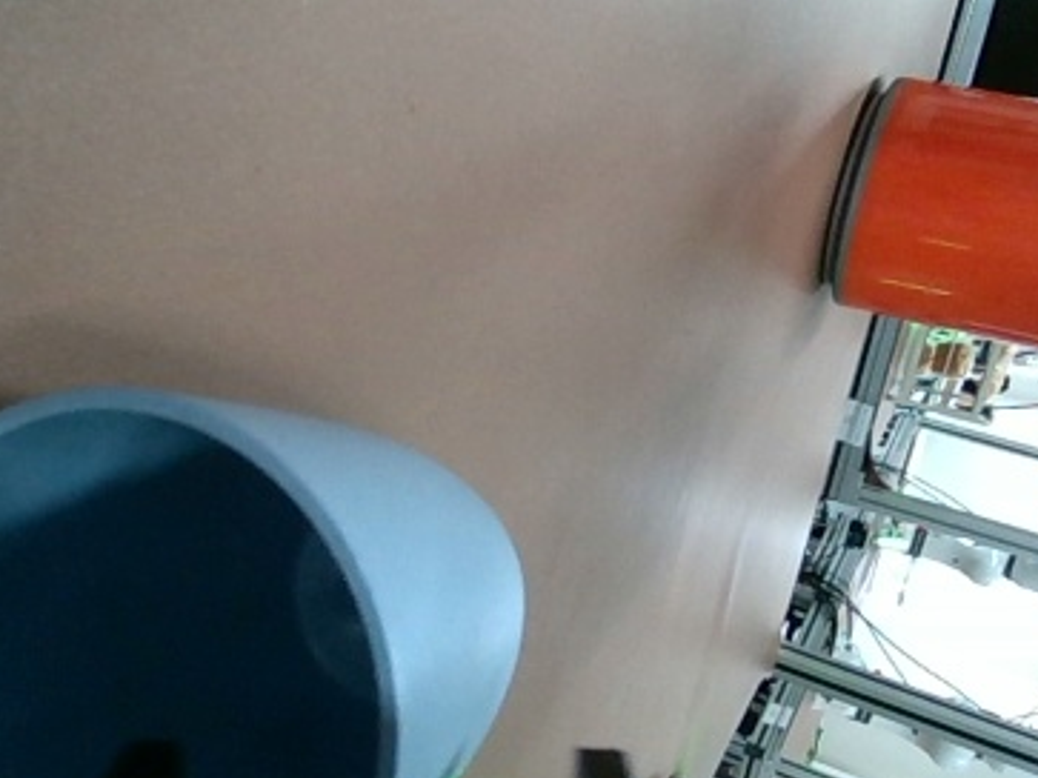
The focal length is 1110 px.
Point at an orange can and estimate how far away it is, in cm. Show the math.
Position in the image: (993, 215)
Endpoints: (974, 330), (1022, 97)
Size in the image = √((1022 - 974)² + (330 - 97)²) = 238 px
True size ≈ 17.1 cm
Depth = focal length · true size / size in the image = 1110 · 17.1 / 238 = 79.8 cm
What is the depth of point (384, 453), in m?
0.18
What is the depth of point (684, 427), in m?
0.58
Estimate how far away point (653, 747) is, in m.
0.79
